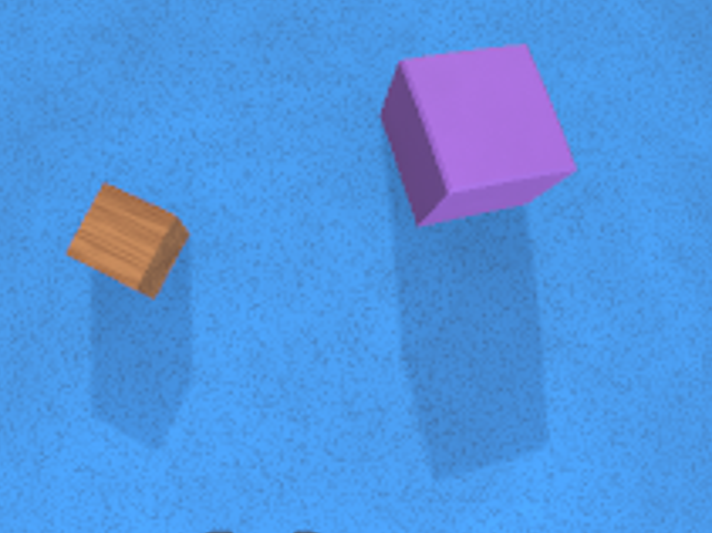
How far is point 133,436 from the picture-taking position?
0.204m

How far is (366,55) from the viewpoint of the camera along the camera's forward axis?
24.2cm

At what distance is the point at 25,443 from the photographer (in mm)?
199

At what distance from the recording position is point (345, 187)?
23.0cm

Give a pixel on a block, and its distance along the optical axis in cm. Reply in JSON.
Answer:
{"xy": [129, 241], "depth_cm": 18.9}

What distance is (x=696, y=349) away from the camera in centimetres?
23.9

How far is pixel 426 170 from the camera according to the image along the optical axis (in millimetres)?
198
